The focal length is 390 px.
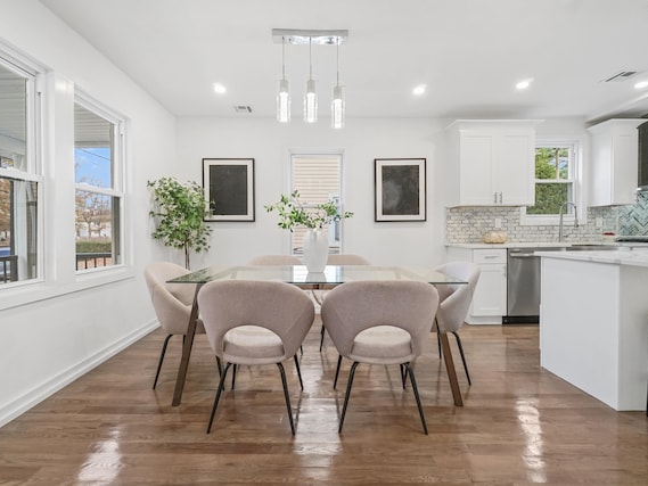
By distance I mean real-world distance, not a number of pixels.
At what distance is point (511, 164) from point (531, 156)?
0.26 m

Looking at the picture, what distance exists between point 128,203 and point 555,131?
202 inches

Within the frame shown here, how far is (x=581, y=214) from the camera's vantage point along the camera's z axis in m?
5.01

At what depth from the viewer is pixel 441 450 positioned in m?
1.88

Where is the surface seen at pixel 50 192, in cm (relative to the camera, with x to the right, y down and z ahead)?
(-183, -33, 255)

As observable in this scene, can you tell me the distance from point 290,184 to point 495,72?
2.60 meters

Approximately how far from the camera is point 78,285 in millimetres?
2786

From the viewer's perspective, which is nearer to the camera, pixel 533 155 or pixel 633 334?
pixel 633 334

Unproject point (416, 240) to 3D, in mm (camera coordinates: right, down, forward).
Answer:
(1175, -29, 4931)

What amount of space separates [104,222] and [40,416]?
1.72m

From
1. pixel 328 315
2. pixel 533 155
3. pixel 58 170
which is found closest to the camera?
pixel 328 315

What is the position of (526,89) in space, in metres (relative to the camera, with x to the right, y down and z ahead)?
(2.08, -1.58, 3.99)

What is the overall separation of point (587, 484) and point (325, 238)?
1932 millimetres

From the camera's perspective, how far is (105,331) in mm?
3192

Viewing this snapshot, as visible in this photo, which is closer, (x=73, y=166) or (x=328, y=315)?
(x=328, y=315)

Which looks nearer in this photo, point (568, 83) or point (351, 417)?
point (351, 417)

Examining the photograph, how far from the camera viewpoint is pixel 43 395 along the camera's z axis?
2.40 metres

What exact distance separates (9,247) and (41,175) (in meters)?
0.52

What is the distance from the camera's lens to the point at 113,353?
10.7ft

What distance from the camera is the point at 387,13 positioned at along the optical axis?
8.46 ft

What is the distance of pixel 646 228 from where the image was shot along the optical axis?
4932 millimetres

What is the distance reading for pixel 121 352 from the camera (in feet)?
11.1

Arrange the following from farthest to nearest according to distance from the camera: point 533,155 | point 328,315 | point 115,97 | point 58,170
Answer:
1. point 533,155
2. point 115,97
3. point 58,170
4. point 328,315
